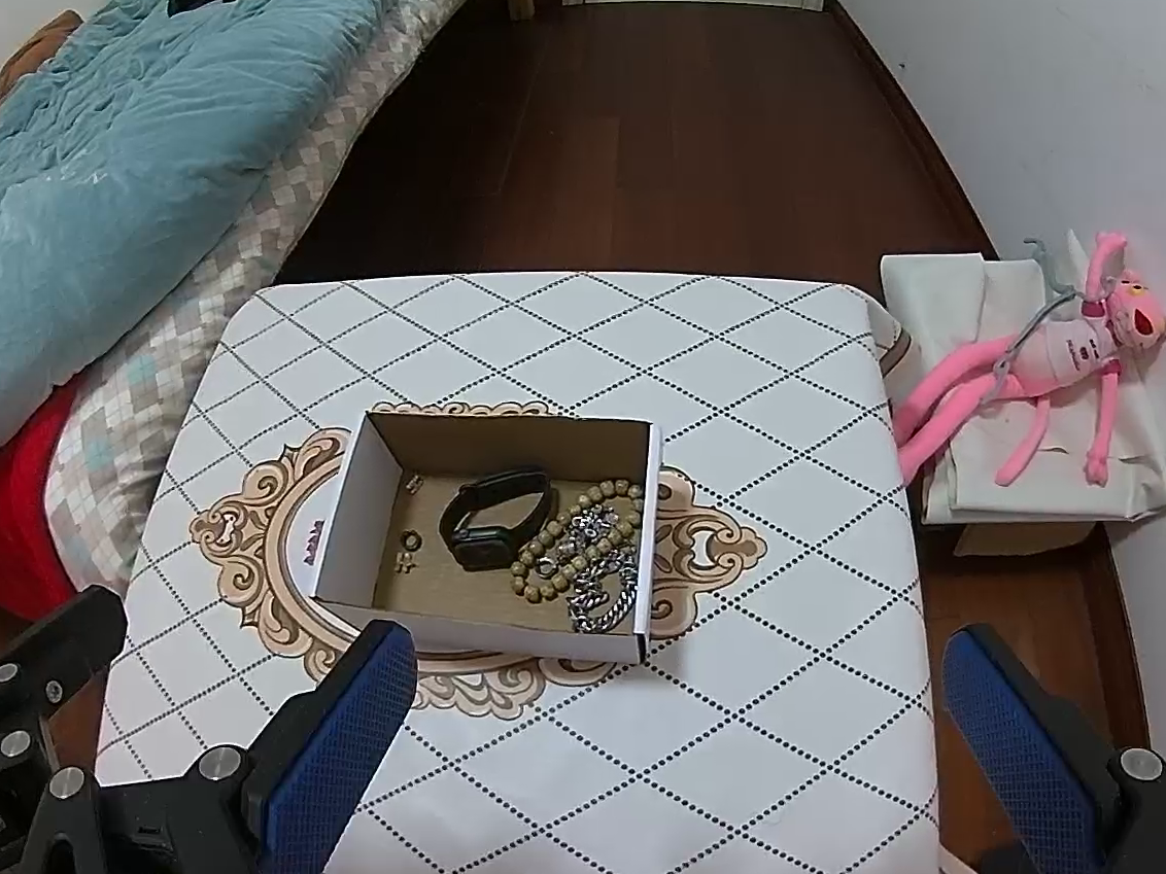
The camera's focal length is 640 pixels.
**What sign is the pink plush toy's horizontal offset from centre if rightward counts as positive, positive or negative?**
Positive.

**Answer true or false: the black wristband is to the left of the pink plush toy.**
True.

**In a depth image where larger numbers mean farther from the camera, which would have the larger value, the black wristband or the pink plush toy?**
The pink plush toy.

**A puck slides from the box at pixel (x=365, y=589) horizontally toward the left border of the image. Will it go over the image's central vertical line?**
No.

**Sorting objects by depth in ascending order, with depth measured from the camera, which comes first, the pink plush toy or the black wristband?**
The black wristband.

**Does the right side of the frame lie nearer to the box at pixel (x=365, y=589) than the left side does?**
No.

